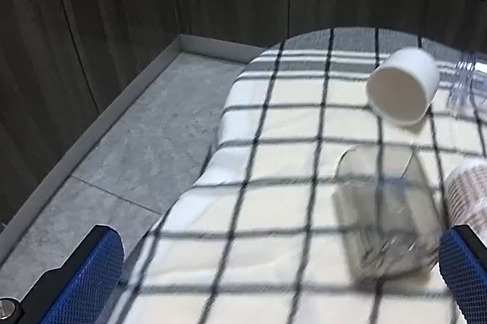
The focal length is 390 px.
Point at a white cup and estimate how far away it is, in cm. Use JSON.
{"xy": [401, 88], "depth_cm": 37.0}
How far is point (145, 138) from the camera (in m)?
1.055
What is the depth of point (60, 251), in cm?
77.0
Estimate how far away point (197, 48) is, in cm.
130.9
